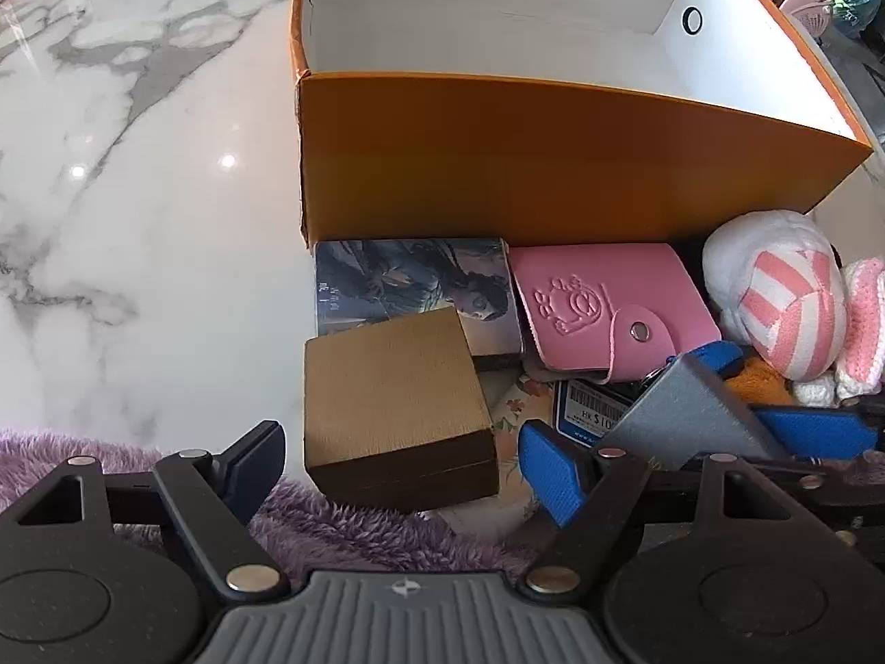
In reality, the brown box seen at (397,420) is 57 mm wide.
The distance between the camera and the pink wallet comes out to 219 mm.
The segment joining the brown box seen at (397,420) and the purple fluffy rug seen at (306,528) has a length of 45 mm.
The 3D distance between the pink wallet seen at (614,309) and the orange box seen at (523,62) comes to 192 mm.
Of the pair the brown box seen at (397,420) and the orange box seen at (523,62), the one farther out is the orange box.
